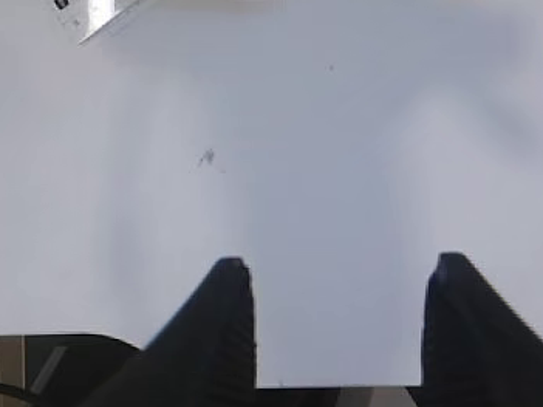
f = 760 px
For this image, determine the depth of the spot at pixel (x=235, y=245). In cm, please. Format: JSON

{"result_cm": 32.2}

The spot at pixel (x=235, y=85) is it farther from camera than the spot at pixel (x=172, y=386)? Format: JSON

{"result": true}

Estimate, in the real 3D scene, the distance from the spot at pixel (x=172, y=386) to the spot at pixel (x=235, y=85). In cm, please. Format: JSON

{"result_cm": 23.9}

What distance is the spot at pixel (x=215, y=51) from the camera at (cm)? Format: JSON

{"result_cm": 31.3}

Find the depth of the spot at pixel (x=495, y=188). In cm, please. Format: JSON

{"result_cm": 29.5}

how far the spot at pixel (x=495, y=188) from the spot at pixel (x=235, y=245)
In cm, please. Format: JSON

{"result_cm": 10.9}

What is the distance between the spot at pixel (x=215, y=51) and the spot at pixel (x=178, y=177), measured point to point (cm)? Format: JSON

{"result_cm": 5.5}

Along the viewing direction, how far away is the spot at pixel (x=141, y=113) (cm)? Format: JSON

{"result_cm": 32.4}

